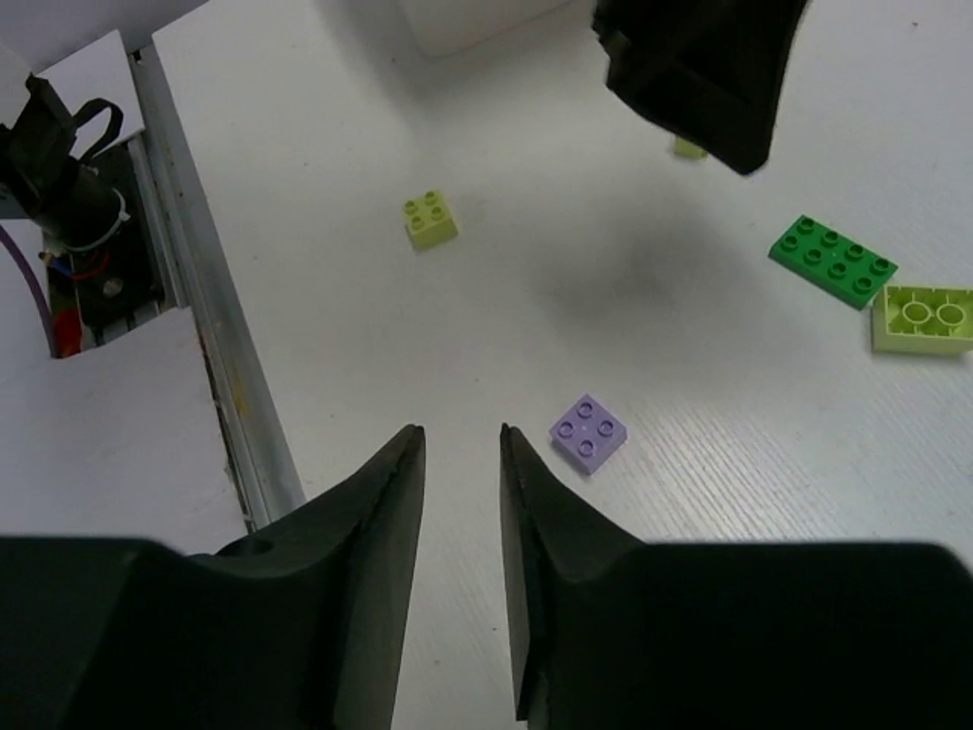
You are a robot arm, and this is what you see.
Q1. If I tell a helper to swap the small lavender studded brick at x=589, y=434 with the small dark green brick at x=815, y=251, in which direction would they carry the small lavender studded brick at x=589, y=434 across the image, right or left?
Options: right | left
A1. right

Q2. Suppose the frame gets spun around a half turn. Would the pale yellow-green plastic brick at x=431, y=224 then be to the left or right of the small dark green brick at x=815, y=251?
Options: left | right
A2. right

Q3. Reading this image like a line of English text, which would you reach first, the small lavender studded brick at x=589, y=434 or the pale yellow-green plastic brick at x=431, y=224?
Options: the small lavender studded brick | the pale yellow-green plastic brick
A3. the pale yellow-green plastic brick

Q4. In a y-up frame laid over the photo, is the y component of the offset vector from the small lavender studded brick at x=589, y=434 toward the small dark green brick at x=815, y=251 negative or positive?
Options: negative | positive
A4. positive

